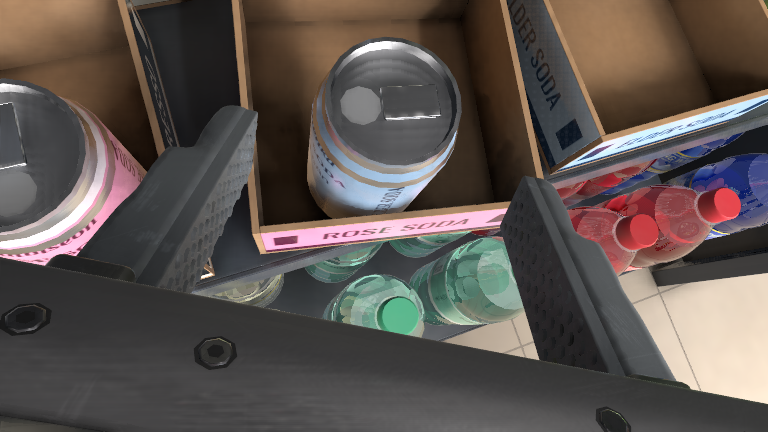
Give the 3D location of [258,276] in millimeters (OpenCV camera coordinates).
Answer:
(-62, 30, 248)

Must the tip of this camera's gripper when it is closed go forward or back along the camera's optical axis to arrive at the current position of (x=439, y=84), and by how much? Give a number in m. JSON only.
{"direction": "forward", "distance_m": 0.023}

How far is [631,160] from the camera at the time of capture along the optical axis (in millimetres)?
289

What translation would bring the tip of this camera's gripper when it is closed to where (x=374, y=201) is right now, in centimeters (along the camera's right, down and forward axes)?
(-0.5, 0.8, 3.9)

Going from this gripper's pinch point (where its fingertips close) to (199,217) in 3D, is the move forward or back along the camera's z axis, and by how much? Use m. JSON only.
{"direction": "back", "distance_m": 0.053}

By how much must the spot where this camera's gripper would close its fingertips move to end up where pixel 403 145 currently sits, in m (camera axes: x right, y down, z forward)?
(0.006, -0.010, 0.015)

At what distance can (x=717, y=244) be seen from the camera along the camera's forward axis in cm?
85.6

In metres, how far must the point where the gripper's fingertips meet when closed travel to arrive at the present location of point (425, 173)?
0.026

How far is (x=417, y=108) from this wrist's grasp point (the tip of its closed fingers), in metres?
0.030

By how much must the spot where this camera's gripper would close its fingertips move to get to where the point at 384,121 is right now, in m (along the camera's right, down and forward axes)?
(-0.001, -0.018, 0.015)

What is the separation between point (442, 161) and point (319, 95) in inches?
1.91

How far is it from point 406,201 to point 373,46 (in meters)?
0.063

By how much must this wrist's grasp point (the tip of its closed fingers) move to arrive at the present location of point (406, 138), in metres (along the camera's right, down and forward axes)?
(0.007, -0.013, 0.016)

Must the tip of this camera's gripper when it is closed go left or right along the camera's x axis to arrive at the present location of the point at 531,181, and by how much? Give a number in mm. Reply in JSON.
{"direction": "right", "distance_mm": 43}

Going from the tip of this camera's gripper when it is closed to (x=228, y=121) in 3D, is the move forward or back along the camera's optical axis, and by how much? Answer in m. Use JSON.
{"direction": "back", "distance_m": 0.022}

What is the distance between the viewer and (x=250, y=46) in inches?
10.17

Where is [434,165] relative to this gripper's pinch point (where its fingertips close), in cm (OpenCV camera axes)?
(1.7, -0.4, 2.1)

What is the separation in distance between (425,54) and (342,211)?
7.7 centimetres

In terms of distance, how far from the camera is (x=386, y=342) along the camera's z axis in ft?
0.216

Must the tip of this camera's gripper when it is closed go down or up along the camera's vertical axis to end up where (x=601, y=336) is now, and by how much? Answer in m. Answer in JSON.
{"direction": "down", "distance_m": 0.037}
